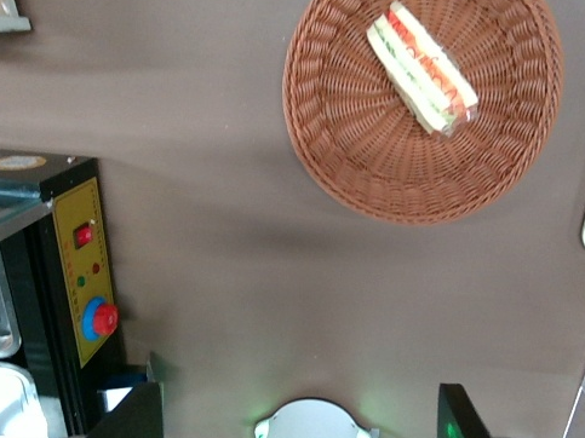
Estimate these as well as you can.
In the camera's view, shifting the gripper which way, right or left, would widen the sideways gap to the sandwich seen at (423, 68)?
Left.

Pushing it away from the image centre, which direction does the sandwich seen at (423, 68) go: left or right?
Right.

